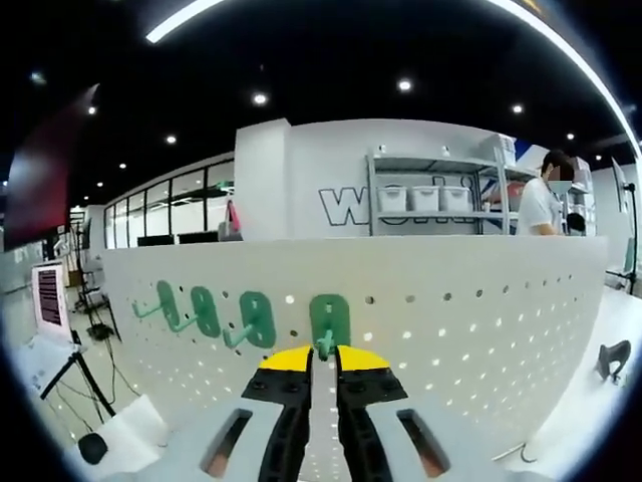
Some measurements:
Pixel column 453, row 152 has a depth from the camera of 217.9 cm.
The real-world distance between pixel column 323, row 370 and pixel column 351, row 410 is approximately 9.1 cm.
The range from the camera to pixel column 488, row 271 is 11.1 cm.
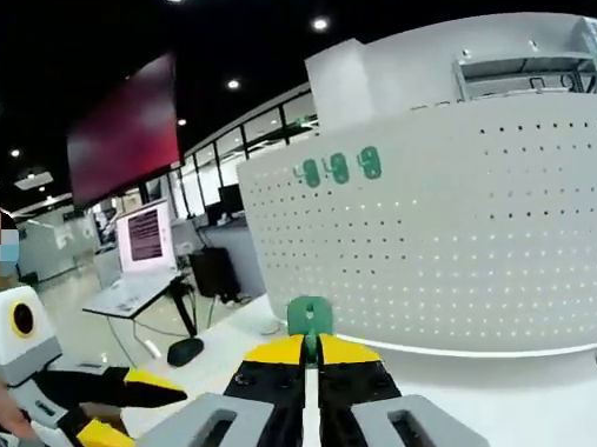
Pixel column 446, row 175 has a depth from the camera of 26.1 cm.
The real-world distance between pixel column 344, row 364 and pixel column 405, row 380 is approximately 32.1 cm.
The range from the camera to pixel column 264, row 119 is 416.0 cm.
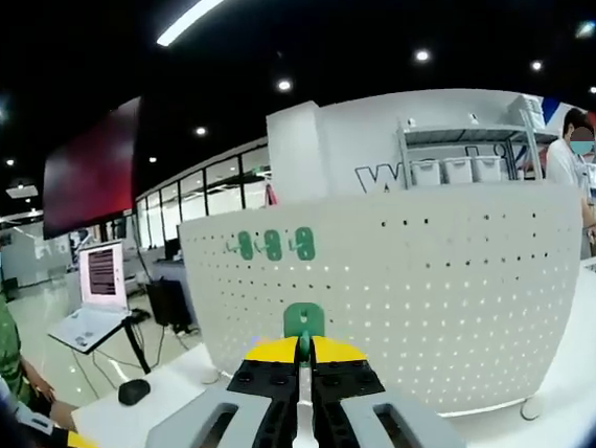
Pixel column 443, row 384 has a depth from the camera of 20.8 cm.
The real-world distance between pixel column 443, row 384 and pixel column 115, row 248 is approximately 91.4 cm.
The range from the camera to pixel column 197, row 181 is 453.4 cm.
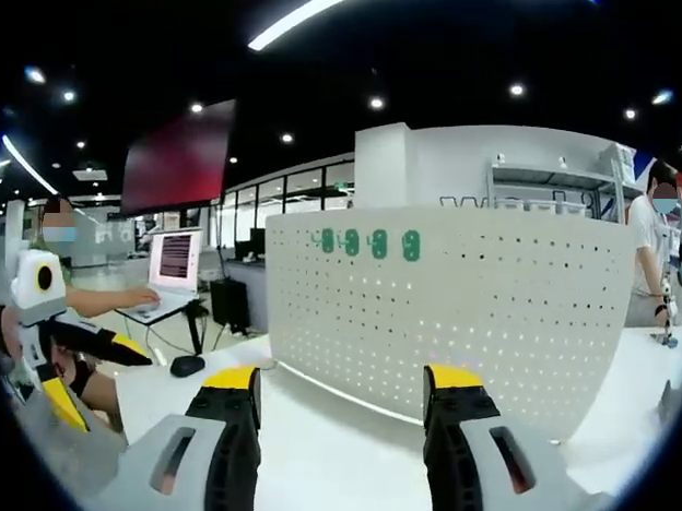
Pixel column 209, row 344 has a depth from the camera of 198.2 cm.
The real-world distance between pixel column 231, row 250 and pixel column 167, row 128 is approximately 488.7 cm.
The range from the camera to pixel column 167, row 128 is 58.0 cm.
